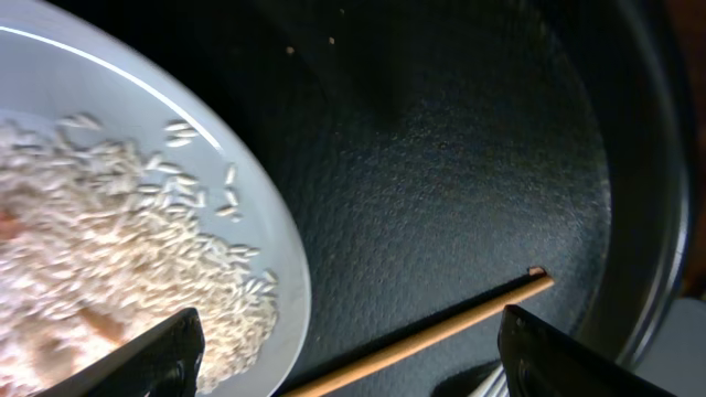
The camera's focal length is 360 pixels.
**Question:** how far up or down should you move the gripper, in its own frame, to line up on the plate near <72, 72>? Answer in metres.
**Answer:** up by 0.060

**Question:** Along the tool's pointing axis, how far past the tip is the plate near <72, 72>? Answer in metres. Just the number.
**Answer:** 0.034

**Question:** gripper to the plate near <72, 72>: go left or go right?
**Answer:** left

